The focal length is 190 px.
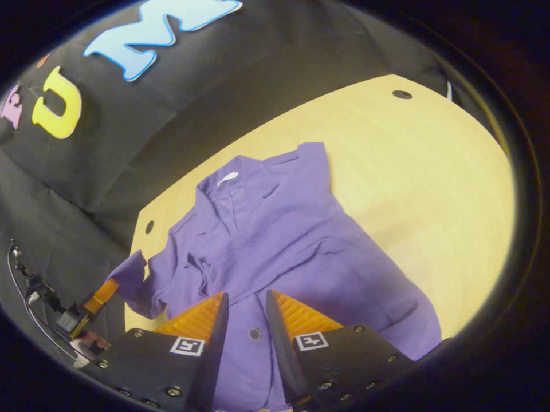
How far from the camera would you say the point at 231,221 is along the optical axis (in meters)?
0.34

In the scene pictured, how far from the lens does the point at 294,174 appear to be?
28.3 cm

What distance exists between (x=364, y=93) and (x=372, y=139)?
22.6cm

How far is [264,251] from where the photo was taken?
232 millimetres

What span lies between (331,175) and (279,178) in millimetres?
92

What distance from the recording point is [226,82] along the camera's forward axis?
1.104ft

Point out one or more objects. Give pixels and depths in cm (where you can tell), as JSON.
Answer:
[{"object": "purple collared garment", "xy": [268, 241], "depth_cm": 23.5}, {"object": "cuff", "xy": [128, 275]}, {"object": "wooden table", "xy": [418, 172]}, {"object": "button", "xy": [254, 333], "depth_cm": 18.1}]

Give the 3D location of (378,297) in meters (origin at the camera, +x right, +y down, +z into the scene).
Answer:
(0.115, 0.106, 0.150)

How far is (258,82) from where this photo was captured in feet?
1.16

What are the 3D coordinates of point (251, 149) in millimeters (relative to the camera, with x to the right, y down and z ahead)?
(-55, -160, 437)

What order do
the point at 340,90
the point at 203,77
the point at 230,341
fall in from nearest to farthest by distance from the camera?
1. the point at 230,341
2. the point at 203,77
3. the point at 340,90

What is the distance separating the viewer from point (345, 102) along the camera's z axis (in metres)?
0.37

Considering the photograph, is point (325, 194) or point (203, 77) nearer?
point (325, 194)

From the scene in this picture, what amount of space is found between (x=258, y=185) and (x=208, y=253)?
0.17m

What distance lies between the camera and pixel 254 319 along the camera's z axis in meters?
0.19

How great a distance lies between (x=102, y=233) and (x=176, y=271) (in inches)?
36.48

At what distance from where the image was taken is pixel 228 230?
33.0cm

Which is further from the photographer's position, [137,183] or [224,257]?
[137,183]
